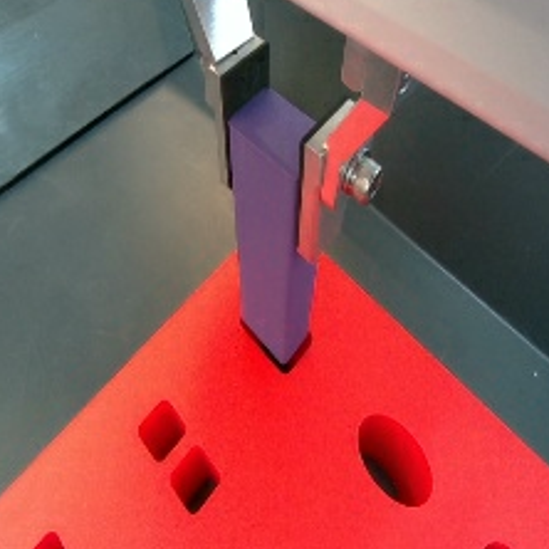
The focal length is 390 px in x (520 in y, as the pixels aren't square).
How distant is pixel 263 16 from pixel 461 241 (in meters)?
0.22

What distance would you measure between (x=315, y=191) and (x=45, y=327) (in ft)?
0.75

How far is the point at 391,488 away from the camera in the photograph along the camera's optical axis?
0.714ft

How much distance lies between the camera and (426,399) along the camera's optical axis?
195 mm

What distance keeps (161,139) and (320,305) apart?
8.19 inches

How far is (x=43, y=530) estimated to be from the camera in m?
0.16

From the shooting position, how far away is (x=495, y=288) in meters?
0.27

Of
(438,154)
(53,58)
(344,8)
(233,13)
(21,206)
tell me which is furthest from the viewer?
(53,58)

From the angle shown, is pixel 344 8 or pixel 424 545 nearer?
pixel 344 8

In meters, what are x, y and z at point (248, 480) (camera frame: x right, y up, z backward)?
(-0.012, -0.071, -0.175)

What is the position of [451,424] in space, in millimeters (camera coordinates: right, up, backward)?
(86, -55, -190)

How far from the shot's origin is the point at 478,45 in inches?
2.56

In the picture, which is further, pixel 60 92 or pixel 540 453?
pixel 60 92

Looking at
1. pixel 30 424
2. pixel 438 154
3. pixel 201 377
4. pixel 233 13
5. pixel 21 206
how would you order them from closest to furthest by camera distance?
pixel 233 13
pixel 201 377
pixel 30 424
pixel 438 154
pixel 21 206

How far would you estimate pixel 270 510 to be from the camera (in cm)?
17.0

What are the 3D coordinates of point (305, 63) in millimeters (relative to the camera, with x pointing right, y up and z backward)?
(26, 134, -326)

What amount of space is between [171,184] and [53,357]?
13.6cm

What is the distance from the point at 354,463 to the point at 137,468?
101mm

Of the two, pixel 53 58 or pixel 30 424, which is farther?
pixel 53 58

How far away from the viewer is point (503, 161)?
243mm

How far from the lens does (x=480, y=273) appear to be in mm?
275

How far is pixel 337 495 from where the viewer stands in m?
0.17

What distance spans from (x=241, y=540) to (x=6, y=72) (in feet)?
1.11
